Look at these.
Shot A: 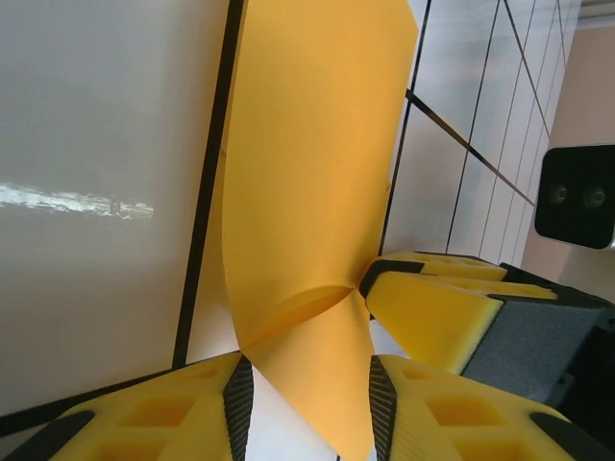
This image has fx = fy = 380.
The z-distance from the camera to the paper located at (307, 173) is 4.4 inches.
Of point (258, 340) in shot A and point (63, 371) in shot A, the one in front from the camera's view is point (63, 371) in shot A.
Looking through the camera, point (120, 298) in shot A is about 3.0 inches away.
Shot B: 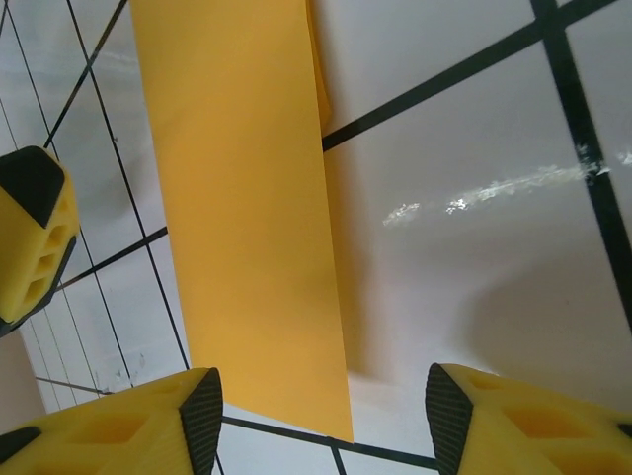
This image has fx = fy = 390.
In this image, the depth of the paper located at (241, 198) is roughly 5.6 inches.
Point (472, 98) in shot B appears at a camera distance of 3.4 inches.
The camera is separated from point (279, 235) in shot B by 5.2 inches.
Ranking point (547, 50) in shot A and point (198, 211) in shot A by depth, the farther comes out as point (547, 50) in shot A.
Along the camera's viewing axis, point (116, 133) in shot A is 2.8 inches out.
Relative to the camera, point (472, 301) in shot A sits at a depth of 4.6 inches.
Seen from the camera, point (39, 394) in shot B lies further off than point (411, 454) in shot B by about 18.0 inches.
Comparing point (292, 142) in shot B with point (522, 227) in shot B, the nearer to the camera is point (522, 227) in shot B.
